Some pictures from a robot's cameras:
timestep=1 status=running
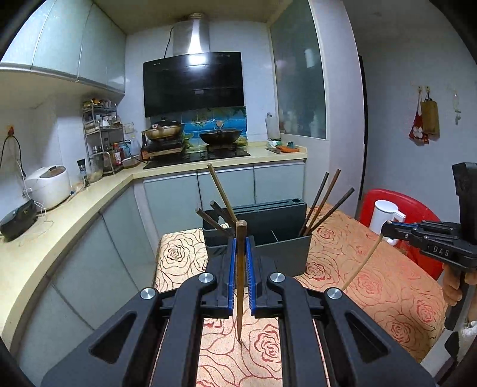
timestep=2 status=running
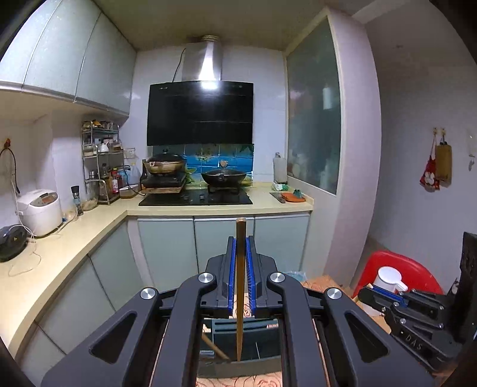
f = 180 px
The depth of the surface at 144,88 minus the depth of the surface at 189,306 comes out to 47.2 in.
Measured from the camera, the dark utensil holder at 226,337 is 10.0 in away.
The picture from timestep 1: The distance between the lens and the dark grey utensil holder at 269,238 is 14.9 in.
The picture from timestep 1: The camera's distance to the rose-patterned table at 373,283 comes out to 12.2 in.
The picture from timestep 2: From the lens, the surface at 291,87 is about 53.2 in away.
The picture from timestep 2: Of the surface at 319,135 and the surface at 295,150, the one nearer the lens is the surface at 319,135.
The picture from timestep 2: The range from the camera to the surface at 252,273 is 3.6 in.
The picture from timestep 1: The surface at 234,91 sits 53.7 in from the camera.
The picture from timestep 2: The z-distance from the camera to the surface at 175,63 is 48.3 in.
